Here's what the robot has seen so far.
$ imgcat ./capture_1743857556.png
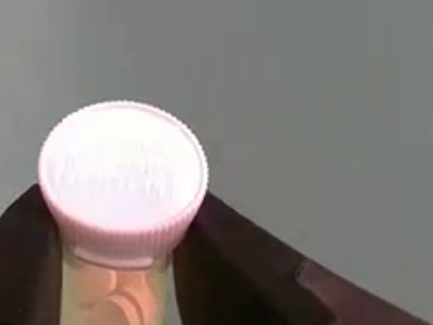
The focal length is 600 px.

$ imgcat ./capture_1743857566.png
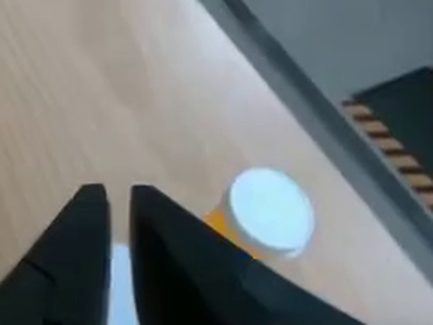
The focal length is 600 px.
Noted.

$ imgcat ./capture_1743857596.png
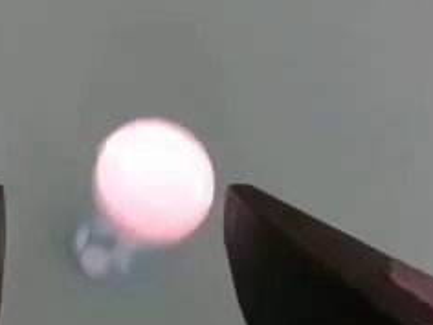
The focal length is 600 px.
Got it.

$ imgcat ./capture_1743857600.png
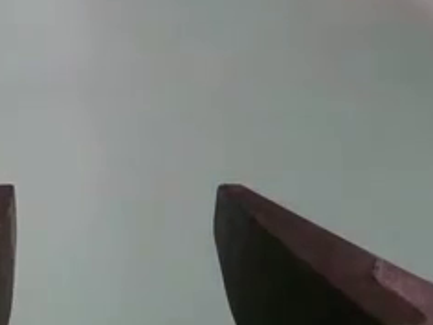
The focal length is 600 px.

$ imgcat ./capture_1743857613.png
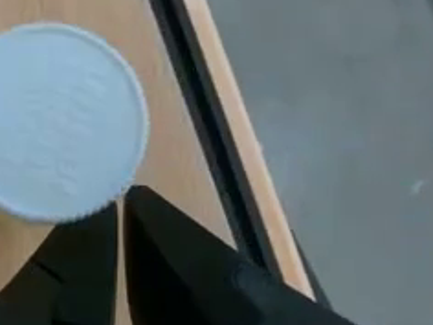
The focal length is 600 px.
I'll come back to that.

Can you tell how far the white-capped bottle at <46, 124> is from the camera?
0.074 m
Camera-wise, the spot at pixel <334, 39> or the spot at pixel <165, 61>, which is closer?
the spot at pixel <165, 61>
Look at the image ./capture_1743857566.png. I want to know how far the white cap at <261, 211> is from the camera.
0.181 m
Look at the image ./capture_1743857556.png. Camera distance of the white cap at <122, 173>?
0.094 m
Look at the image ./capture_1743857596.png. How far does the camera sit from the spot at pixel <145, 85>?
0.209 m
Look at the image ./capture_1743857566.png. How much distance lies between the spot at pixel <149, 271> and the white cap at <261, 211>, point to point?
0.094 m
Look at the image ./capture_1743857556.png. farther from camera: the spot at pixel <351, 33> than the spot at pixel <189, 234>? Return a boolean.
true
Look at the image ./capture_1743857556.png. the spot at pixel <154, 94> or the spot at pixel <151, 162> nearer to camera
the spot at pixel <151, 162>
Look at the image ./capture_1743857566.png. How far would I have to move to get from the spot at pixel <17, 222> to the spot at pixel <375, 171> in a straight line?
1.675 m
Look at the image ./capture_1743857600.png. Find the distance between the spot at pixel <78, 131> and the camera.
0.311 m
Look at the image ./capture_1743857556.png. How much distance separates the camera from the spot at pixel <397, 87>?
0.286 m
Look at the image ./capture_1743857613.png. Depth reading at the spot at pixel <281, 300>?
0.071 m
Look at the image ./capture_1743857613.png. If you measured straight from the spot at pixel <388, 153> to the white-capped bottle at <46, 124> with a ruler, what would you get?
1.395 m
